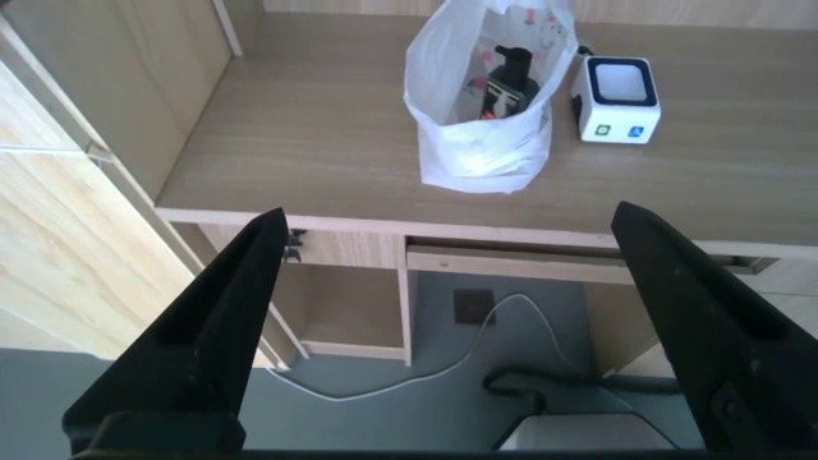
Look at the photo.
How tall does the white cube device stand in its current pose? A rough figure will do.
Approximately 64 millimeters
